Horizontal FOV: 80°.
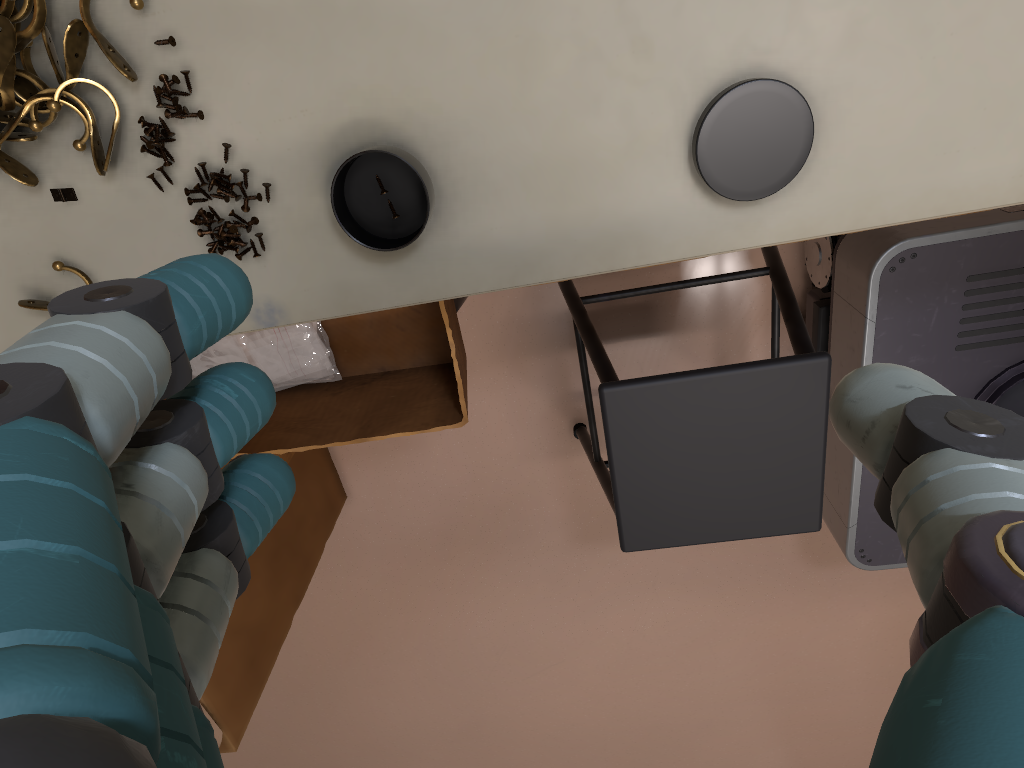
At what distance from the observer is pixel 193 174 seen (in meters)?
0.387

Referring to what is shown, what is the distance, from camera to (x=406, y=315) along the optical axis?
0.677 metres

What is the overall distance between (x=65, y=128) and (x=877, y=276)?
94.3 centimetres

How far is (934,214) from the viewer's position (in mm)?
380

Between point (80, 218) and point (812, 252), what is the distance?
3.519ft

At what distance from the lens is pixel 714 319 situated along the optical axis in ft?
3.985

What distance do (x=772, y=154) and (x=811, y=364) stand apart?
0.471 m

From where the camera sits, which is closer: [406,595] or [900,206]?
[900,206]

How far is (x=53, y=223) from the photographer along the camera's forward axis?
406mm

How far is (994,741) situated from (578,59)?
35.3 centimetres

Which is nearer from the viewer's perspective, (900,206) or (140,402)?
(140,402)

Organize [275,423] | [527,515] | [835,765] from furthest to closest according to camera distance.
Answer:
1. [835,765]
2. [527,515]
3. [275,423]

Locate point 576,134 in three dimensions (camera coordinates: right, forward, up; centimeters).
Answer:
(3.8, 36.7, 14.9)

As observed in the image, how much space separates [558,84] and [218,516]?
29.4cm

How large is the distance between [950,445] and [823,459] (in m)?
0.751

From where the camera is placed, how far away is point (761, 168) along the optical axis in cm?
36.1

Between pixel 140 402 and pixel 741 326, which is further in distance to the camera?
pixel 741 326

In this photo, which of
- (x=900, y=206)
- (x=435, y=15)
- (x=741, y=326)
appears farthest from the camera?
(x=741, y=326)

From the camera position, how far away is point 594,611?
161.8cm

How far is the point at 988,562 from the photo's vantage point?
0.367 ft

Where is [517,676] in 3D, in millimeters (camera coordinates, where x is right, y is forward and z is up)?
(16, 1756, -836)

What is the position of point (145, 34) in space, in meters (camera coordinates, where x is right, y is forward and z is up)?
(-0.209, 0.351, 0.200)

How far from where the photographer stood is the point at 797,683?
67.70 inches
